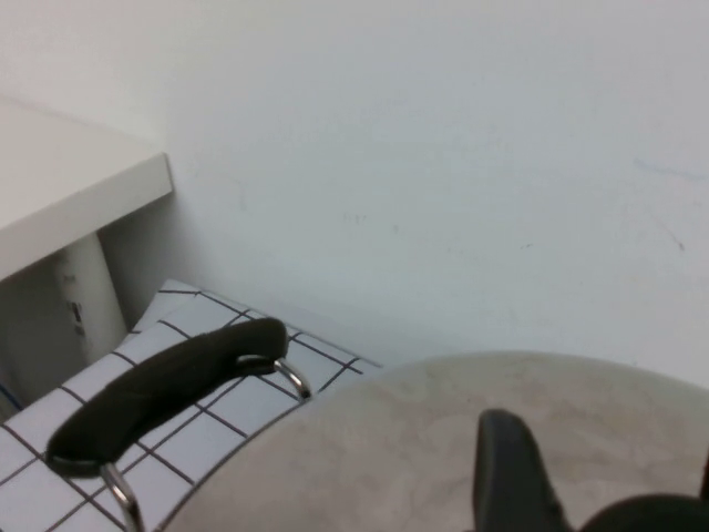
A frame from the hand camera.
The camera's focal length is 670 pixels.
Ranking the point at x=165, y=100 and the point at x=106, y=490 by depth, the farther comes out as the point at x=165, y=100.
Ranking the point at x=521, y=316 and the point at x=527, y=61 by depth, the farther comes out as the point at x=521, y=316.
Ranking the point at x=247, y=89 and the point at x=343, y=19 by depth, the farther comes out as the point at x=247, y=89.
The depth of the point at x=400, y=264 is 41.3 cm.
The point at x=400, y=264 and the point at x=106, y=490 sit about 20.6 cm from each other.
